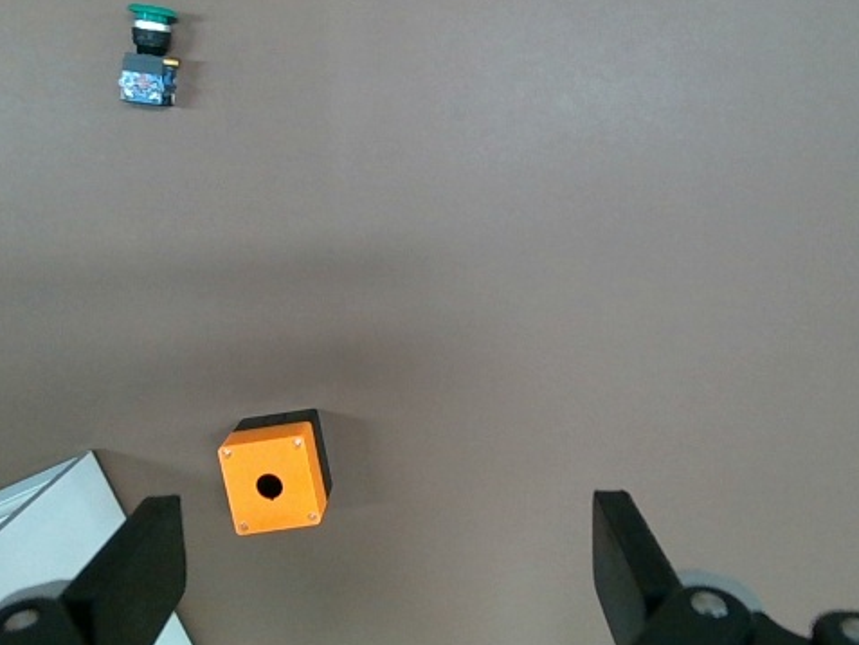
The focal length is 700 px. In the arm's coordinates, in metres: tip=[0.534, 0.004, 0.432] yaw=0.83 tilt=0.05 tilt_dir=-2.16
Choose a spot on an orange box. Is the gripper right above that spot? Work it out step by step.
Orange box: at (276, 472)
Going straight down, the gripper lands at: (443, 257)
Offset right in the picture ≈ -0.137 m
Offset up in the picture ≈ -0.167 m
Picture right, in the arm's axes = (cos(yaw), sin(yaw)) = (cos(0.83), sin(0.83)) = (0.675, 0.738)
Picture up, in the arm's axes = (-sin(yaw), cos(yaw)) = (-0.738, 0.675)
Move = offset right * picture right + offset up * picture up = -0.137 * (0.675, 0.738) + (-0.167) * (-0.738, 0.675) = (0.031, -0.214) m
New position = tip + move = (0.534, 0.004) + (0.031, -0.214) = (0.565, -0.210) m
Length of the move = sqrt(0.031^2 + (-0.214)^2) = 0.216 m
Lined up (within 0.02 m)? 0.216 >= 0.02, so no
